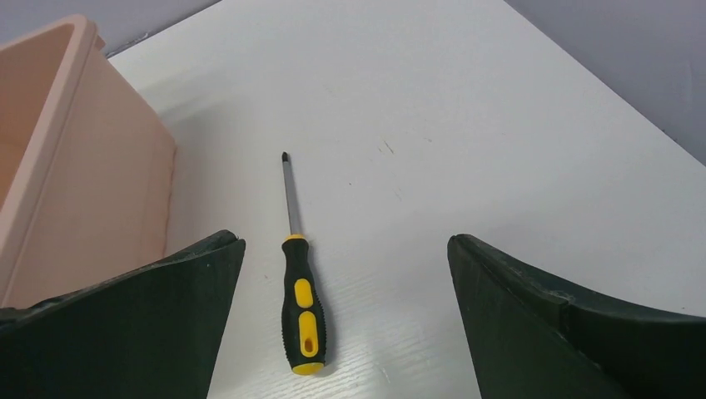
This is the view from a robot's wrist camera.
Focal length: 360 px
Give me the range from the camera to the bin. Roughly is fine. Tell me briefly. Roughly 26 centimeters.
Tell me the distance from the viewpoint to the screwdriver. Roughly is fine. Answer in a sentence. It's about 27 centimeters away.
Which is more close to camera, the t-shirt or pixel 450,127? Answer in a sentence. I can't spot any t-shirt.
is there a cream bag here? No.
